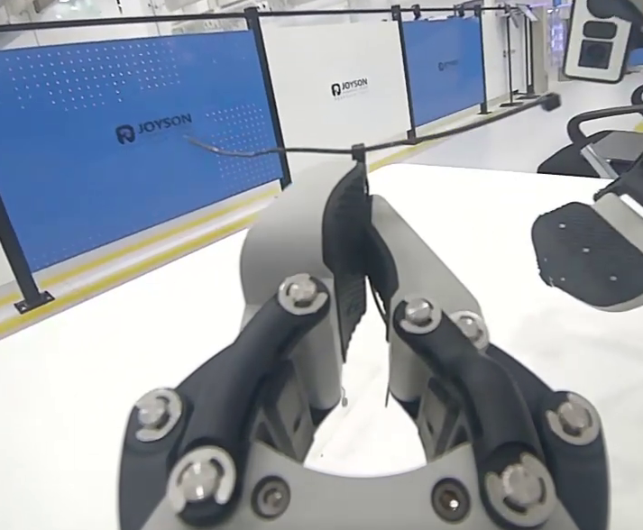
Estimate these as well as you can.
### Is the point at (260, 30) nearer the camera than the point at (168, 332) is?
Nope.

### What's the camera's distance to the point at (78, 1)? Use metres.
It's about 6.64 meters away.

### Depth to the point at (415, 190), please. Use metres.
It's roughly 0.70 meters from the lens.

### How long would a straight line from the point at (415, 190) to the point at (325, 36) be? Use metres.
About 2.33 meters, straight-line.

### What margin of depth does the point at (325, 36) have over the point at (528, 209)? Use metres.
Around 2.06 meters, I think.

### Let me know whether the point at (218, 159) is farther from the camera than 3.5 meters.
Nope.

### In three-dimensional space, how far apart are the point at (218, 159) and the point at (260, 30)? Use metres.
Around 0.78 meters, point to point.

